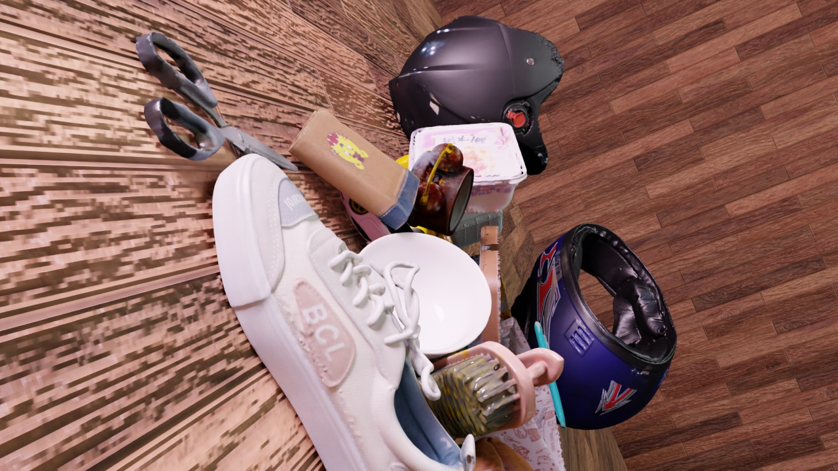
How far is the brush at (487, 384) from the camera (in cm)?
43.2
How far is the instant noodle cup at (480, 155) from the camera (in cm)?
75.7
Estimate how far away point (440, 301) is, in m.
0.475
